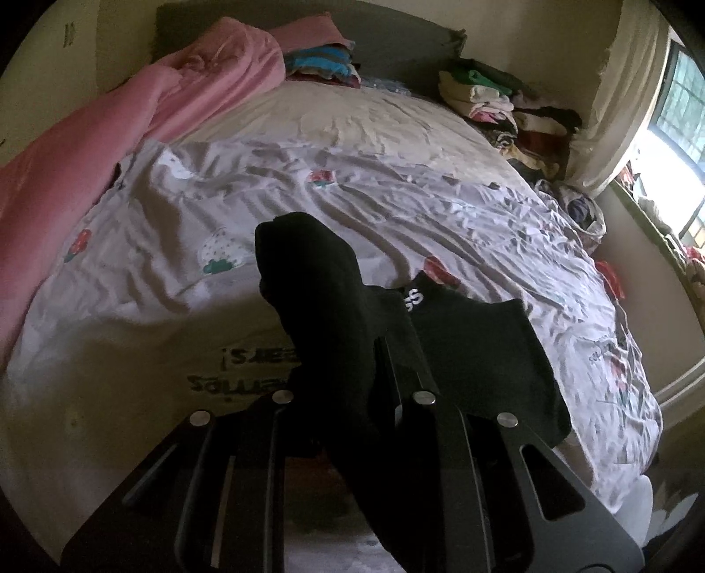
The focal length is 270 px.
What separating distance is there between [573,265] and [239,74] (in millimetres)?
1162

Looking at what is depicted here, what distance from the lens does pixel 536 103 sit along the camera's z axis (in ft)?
3.891

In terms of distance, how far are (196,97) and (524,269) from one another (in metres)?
0.909

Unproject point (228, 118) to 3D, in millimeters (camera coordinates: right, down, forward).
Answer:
(-373, -488, 650)

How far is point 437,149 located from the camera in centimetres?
78.2

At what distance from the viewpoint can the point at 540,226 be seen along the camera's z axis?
1.898ft

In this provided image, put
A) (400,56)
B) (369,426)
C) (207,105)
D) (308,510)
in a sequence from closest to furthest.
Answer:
(369,426) → (308,510) → (207,105) → (400,56)

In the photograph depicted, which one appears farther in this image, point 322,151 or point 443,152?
point 443,152

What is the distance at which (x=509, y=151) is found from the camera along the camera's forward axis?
130.8 cm

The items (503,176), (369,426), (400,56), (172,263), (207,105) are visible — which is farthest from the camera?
(400,56)

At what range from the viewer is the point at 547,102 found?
1.181 metres

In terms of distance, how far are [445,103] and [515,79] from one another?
0.551 meters

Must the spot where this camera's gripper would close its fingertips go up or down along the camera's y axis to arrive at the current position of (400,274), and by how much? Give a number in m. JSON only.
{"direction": "up", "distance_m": 0.043}

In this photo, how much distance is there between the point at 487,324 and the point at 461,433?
28.9 cm

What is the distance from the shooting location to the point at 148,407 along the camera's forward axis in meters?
0.175

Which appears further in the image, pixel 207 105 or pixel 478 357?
pixel 207 105

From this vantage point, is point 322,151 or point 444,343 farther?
point 322,151

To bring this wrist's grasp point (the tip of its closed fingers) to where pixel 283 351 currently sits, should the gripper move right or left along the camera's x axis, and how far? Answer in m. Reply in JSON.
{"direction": "left", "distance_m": 0.066}

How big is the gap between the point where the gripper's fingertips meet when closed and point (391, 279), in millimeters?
220

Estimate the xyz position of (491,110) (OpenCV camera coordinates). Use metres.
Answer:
(0.812, -0.992, 1.198)

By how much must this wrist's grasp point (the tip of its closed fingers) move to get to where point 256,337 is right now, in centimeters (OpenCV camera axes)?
(-9.4, 2.1, 12.1)

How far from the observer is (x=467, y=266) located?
0.401 metres

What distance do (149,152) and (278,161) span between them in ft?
0.891

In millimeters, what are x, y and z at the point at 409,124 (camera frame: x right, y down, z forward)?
(219, -604, 907)

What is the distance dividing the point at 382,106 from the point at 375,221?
90.9 centimetres

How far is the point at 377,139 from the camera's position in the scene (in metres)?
0.710

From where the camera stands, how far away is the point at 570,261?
0.513m
